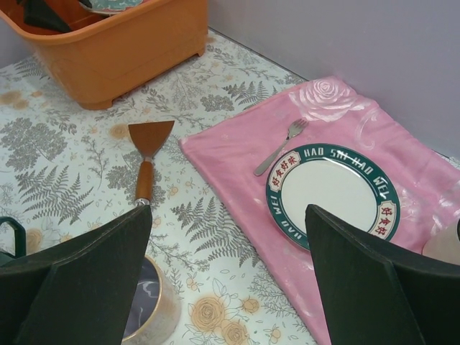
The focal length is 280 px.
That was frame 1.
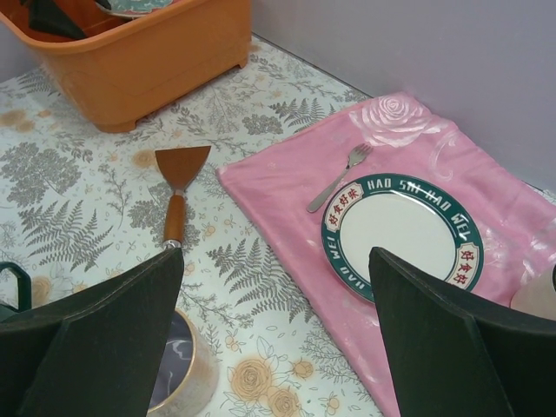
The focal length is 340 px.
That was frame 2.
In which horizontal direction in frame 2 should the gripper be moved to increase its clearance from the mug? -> right
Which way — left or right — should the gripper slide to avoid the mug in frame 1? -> right
